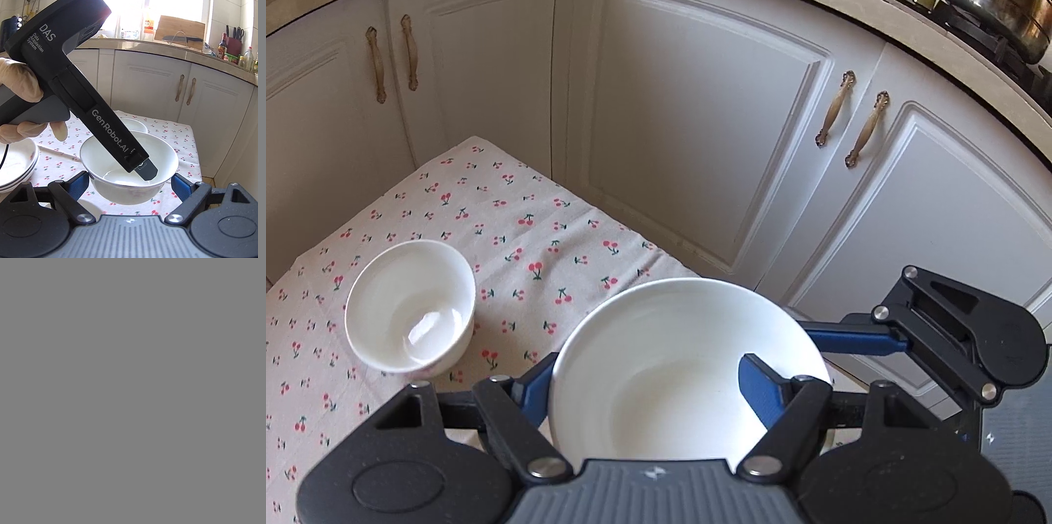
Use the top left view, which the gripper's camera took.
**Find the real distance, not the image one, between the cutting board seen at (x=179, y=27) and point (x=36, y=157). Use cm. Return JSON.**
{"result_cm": 116.5}

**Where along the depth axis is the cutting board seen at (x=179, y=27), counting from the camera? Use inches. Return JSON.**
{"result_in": 35.6}

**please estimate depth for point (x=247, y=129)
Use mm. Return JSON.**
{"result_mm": 637}

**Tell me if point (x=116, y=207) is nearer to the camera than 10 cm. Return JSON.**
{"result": false}

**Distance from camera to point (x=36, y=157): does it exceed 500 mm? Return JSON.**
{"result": false}

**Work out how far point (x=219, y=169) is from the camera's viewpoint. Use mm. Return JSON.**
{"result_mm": 877}

